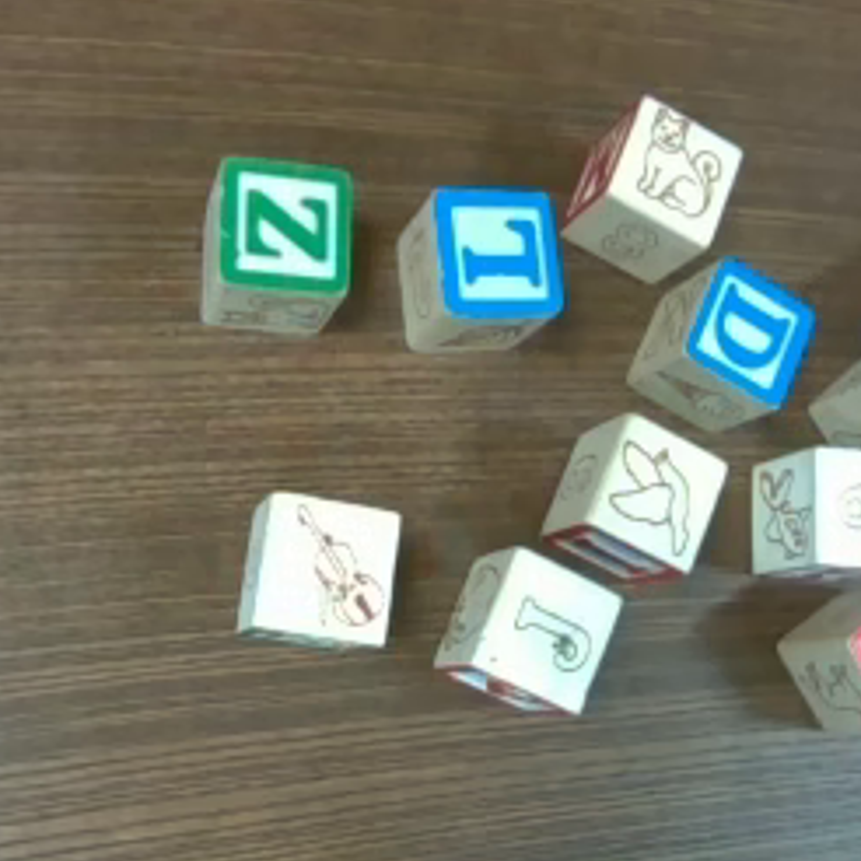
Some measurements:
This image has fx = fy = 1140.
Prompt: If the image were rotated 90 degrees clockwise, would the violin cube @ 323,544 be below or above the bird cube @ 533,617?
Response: Above

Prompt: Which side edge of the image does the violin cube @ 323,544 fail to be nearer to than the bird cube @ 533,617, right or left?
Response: Right

